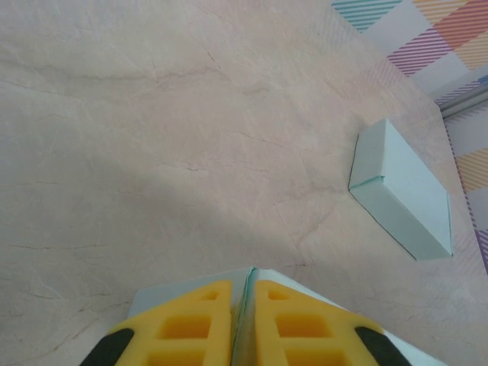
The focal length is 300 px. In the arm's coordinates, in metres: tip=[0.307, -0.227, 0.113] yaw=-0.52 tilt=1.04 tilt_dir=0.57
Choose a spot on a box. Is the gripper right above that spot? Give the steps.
Box: pixel (163, 293)
Spot straight below the gripper: (129, 306)
Offset right in the image ≈ 0.006 m
Offset up in the image ≈ 0.005 m
Image right, in the arm's axes = (cos(yaw), sin(yaw)) = (cos(-0.52), sin(-0.52)) = (0.868, -0.497)
Image up, in the arm's axes = (-sin(yaw), cos(yaw)) = (0.497, 0.868)
Move = offset right · image right + offset up · image up = 0.006 · (0.868, -0.497) + 0.005 · (0.497, 0.868) = (0.008, 0.001) m
Target = tip + move = (0.307, -0.227) + (0.008, 0.001) = (0.315, -0.226) m
Length of the move = √(0.008² + 0.001²) = 0.008 m
Lined up (within 0.02 m)? 0.008 < 0.02, so yes
